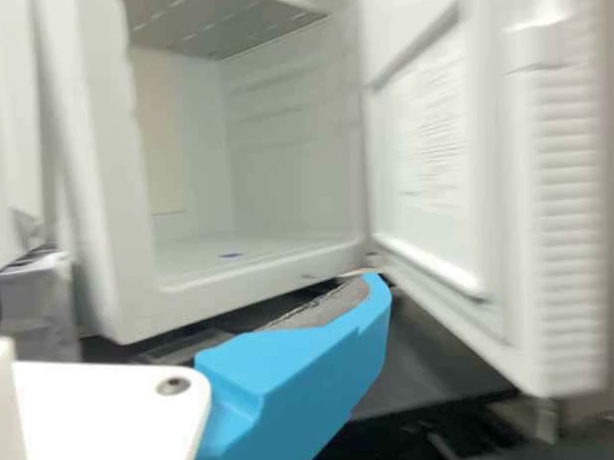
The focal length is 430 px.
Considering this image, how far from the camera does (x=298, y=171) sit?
59.9cm

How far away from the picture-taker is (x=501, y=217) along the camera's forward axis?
23.8 cm

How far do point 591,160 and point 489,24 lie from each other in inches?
3.49

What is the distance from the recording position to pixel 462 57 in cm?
27.1

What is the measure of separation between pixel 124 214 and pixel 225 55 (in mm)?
422

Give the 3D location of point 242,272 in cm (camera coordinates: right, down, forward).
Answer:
(-6.1, 4.1, 41.3)

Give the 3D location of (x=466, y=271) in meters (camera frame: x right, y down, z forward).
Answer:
(0.107, 0.028, 0.290)

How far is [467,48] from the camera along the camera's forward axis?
25.8cm

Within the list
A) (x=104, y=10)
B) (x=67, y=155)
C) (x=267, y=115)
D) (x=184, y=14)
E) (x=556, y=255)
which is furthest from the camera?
(x=267, y=115)

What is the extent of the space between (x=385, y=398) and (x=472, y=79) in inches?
8.46

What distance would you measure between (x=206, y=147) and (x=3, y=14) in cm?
34.9

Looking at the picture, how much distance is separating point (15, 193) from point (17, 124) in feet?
0.199

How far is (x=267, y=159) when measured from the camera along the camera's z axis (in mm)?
643

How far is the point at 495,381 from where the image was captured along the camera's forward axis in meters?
0.311

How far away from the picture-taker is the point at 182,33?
0.585 m

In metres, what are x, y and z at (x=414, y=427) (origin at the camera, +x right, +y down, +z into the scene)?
(0.071, 0.131, 0.289)

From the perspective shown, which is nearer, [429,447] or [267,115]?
[429,447]

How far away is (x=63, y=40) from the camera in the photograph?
0.322m

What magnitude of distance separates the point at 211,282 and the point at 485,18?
11.33 inches

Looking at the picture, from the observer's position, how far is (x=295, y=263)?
461 mm

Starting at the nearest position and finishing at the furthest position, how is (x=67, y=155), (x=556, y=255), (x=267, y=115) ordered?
(x=556, y=255) < (x=67, y=155) < (x=267, y=115)

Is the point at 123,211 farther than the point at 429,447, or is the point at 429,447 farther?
the point at 123,211

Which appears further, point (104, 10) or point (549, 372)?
point (104, 10)
